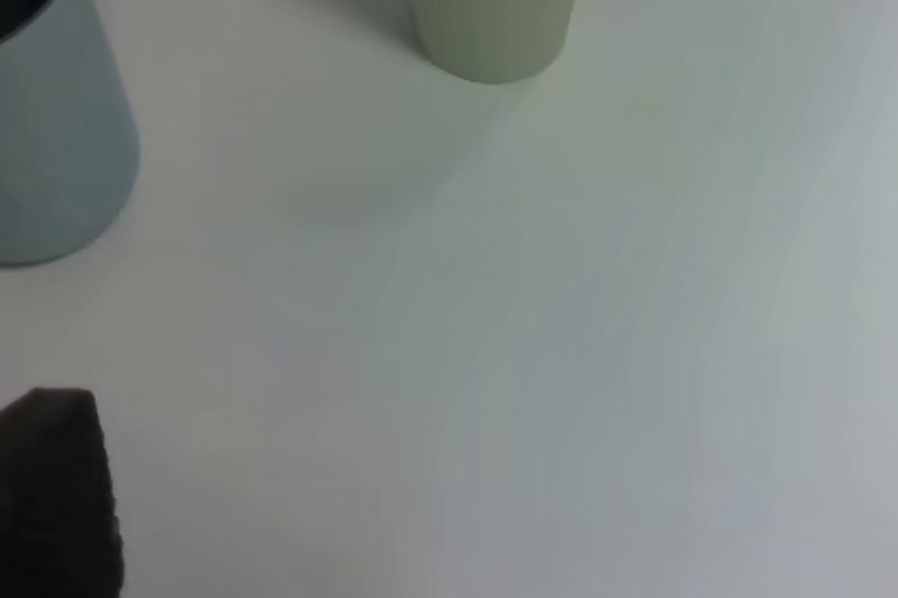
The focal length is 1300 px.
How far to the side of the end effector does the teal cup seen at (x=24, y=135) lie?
left 15 centimetres
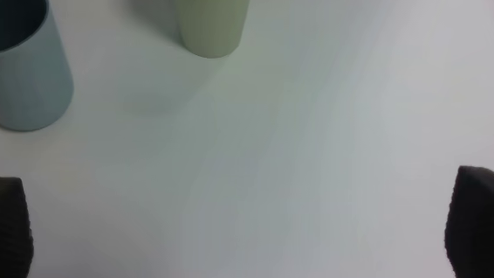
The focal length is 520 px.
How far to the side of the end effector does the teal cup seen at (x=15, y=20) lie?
left 16 centimetres
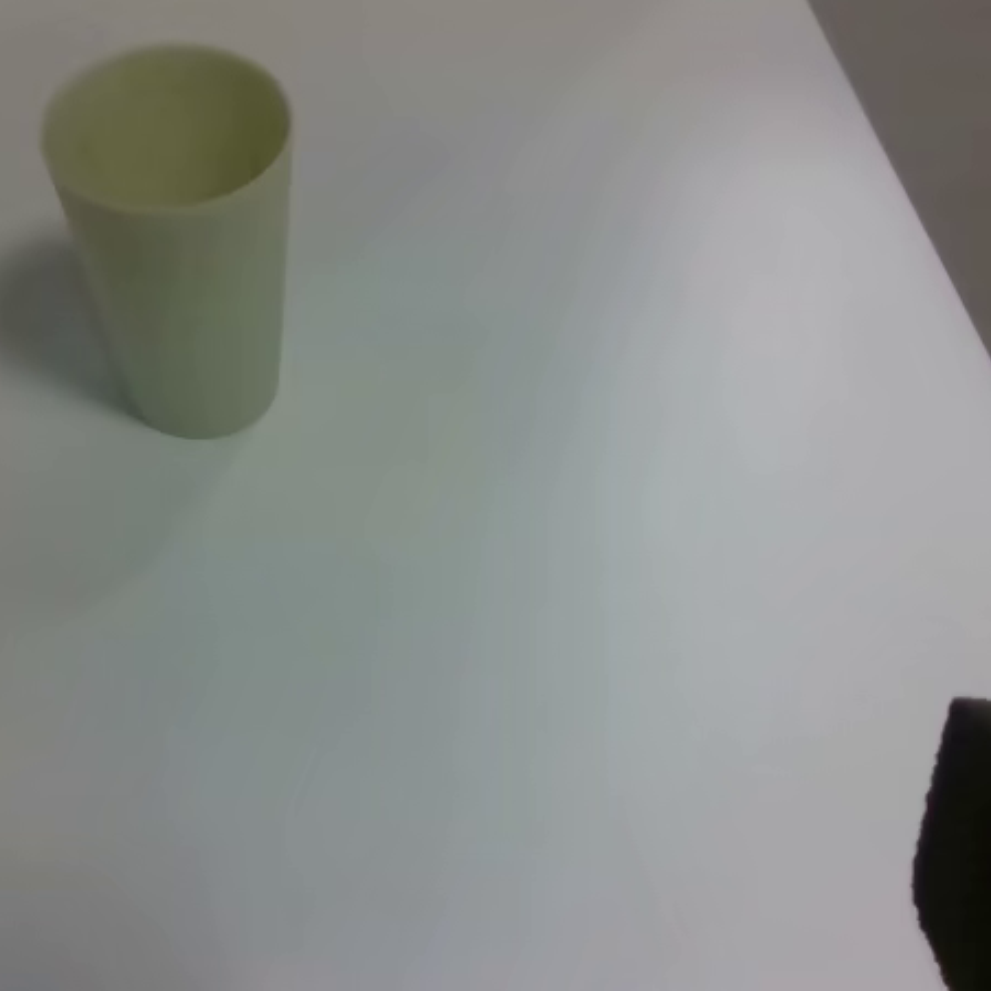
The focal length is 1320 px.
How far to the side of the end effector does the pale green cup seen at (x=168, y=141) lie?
left 5 centimetres
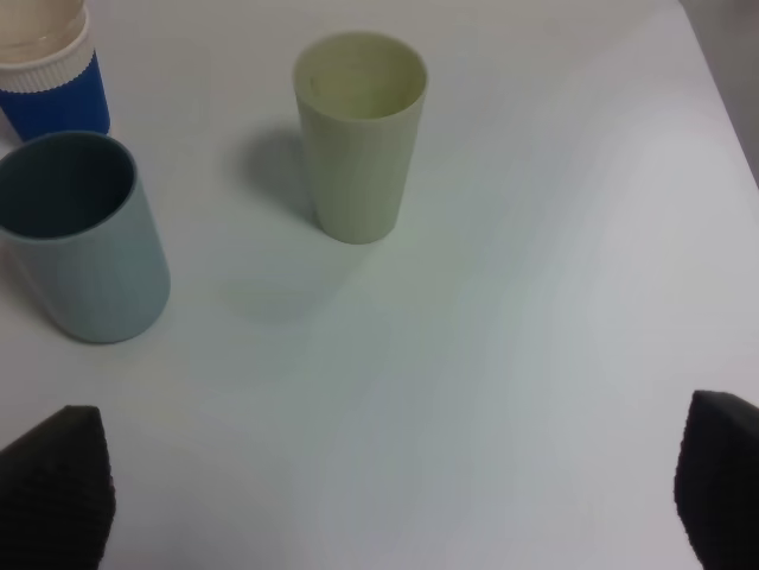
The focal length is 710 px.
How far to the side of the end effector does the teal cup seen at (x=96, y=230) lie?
left 13 centimetres
